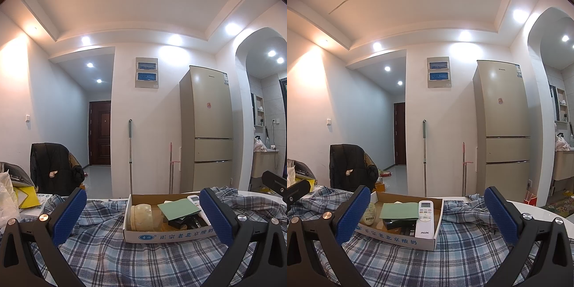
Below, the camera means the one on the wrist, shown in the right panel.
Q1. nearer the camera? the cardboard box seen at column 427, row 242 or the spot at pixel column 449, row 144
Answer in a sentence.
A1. It's the cardboard box seen at column 427, row 242.

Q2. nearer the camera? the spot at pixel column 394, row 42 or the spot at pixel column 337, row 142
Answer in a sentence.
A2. It's the spot at pixel column 394, row 42.

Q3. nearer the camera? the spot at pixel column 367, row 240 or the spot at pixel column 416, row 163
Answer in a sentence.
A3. It's the spot at pixel column 367, row 240.

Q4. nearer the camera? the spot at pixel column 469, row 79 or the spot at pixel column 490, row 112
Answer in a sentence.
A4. It's the spot at pixel column 490, row 112.

